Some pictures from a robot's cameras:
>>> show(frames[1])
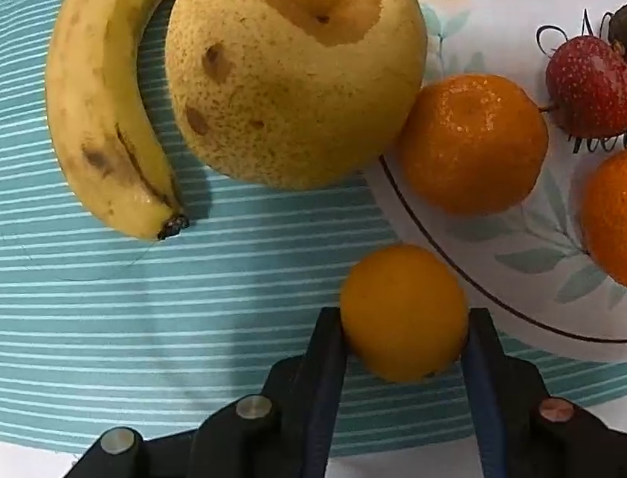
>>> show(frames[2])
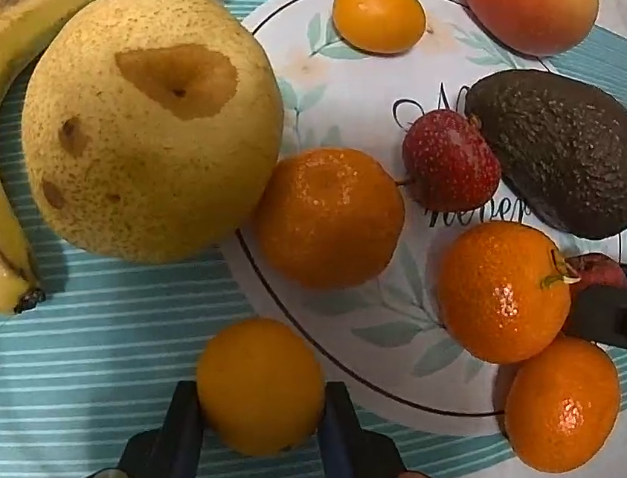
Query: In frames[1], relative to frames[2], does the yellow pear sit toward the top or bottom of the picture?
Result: top
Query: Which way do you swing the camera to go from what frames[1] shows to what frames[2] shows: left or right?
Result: right
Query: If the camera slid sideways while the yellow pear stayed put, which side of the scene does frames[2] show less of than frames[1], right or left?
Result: left
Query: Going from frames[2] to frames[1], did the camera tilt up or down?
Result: down
